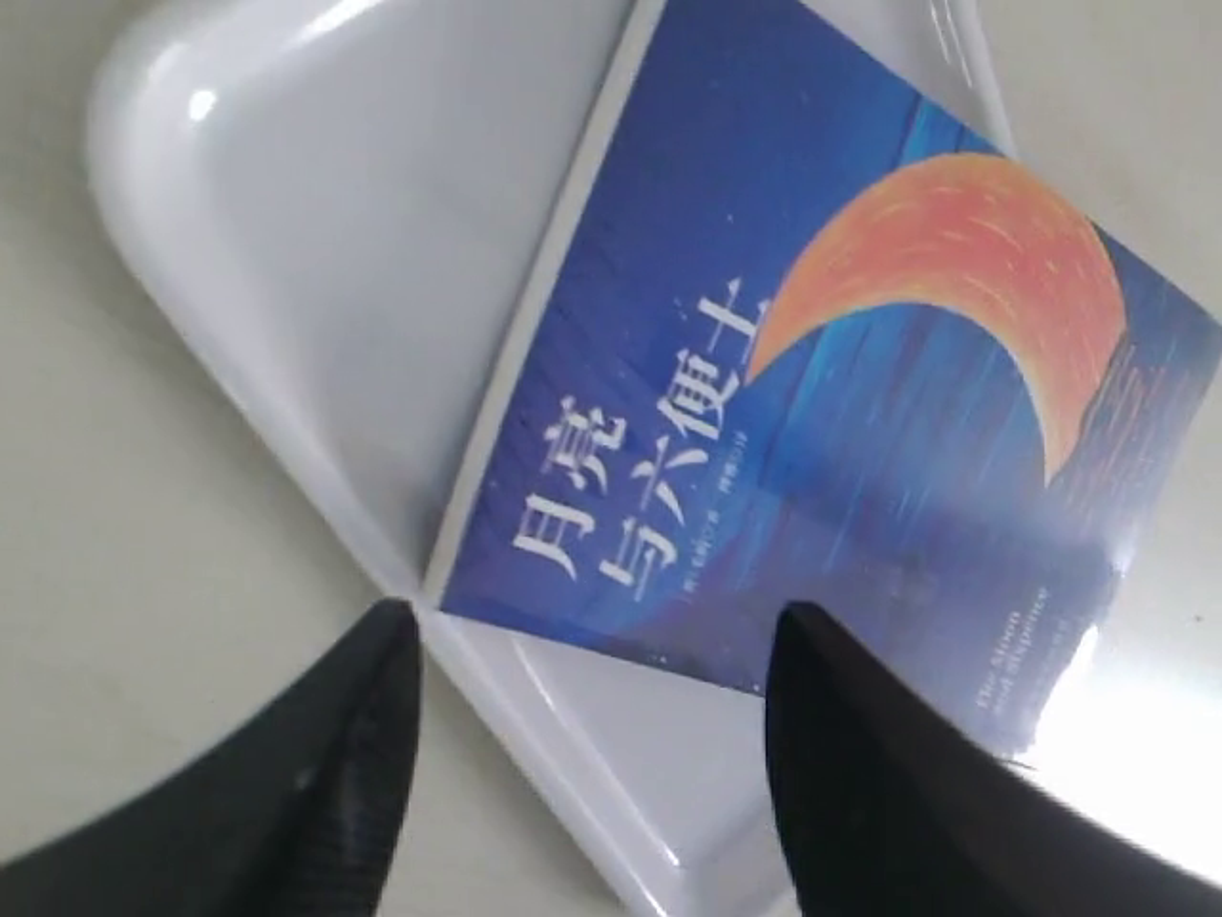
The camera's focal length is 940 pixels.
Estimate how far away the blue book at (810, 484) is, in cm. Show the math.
Real size ≈ 14.8 cm
Edges: (732, 689), (952, 117)
Size in the image = √((952 - 732)² + (689 - 117)²) = 613 px
Distance = focal length × real size / size in the image = 940 × 14.8 / 613 = 22.7 cm
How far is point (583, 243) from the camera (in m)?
0.19
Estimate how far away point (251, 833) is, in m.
0.07
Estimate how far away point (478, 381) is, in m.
0.19
